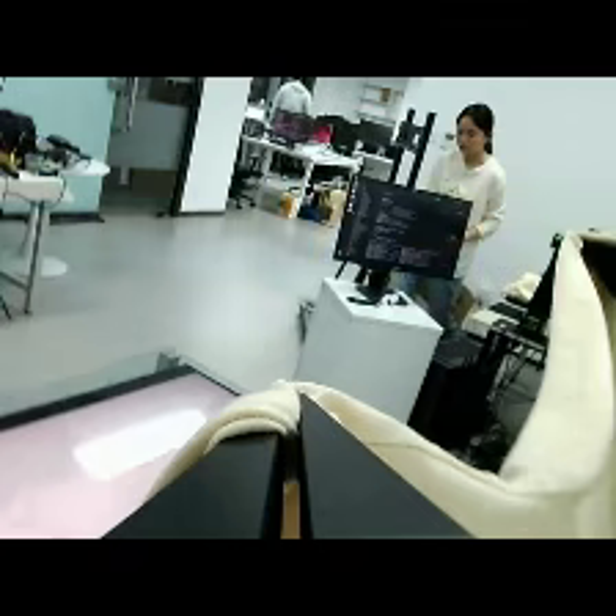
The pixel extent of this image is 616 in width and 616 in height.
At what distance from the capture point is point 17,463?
1.174m

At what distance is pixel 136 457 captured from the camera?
1.282 m

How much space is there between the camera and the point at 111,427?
1.358 m

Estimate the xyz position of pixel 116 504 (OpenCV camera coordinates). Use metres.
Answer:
(-0.294, 0.321, 1.139)

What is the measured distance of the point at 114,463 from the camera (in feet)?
4.102

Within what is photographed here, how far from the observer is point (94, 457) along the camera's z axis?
1.247 metres

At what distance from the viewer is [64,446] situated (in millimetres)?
1256

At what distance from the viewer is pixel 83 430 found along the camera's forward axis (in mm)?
1324

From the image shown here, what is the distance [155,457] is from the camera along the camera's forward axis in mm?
1300

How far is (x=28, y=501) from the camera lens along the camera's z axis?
1089 millimetres
